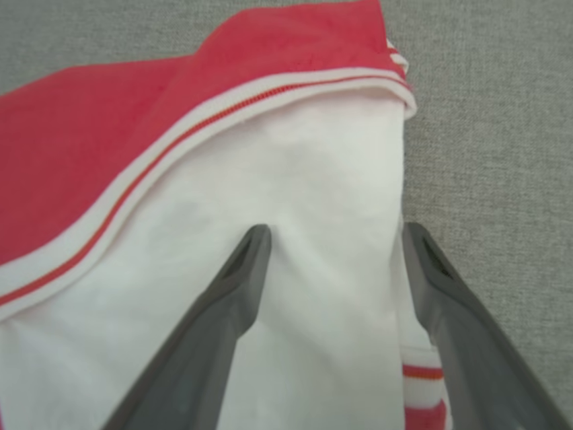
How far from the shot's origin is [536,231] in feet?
0.370

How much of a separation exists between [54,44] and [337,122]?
5.57 inches

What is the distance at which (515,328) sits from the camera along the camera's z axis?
4.33 inches

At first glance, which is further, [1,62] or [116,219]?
[1,62]

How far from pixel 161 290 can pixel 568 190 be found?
0.152 meters

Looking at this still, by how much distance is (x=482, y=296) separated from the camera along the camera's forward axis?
0.113 metres

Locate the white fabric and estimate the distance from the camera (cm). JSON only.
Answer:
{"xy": [295, 168], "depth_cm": 11.2}

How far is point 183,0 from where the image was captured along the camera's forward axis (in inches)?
5.97

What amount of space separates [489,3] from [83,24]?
18.2 centimetres

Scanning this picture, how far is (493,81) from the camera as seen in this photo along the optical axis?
0.406 feet

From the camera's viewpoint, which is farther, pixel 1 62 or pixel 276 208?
pixel 1 62

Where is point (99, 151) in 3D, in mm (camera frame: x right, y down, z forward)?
(-70, -24, 132)

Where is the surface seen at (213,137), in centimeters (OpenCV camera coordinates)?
(-2.4, -2.6, 11.5)

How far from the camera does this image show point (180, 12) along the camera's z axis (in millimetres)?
150

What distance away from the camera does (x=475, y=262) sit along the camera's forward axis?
115mm

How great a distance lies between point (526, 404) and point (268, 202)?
0.283 ft

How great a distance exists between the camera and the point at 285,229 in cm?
11.3
